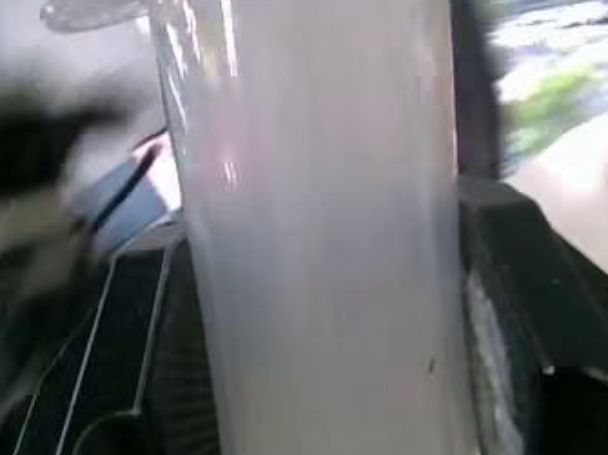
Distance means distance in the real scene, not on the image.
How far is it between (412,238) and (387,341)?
0.039ft

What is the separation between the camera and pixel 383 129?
7.7 centimetres

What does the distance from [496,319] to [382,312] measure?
0.01 metres

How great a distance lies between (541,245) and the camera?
0.242 ft

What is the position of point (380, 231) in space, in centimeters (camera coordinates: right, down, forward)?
(0.8, 0.0, 7.9)

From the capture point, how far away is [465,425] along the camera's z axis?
0.09 m

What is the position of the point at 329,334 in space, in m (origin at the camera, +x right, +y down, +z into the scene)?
(0.003, 0.012, 0.081)

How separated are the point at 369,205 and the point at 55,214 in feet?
0.69

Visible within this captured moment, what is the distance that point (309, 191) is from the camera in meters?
0.08

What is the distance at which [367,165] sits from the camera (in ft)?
0.25

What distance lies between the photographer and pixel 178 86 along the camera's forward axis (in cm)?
7.9

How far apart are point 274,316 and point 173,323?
1.2 cm

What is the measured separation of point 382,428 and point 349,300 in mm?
16

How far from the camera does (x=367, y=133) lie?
0.249 ft

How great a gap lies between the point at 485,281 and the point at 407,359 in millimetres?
13

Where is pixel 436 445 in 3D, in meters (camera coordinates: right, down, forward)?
(0.015, 0.025, 0.086)

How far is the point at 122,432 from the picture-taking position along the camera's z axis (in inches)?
2.42

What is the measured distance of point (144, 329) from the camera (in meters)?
0.07
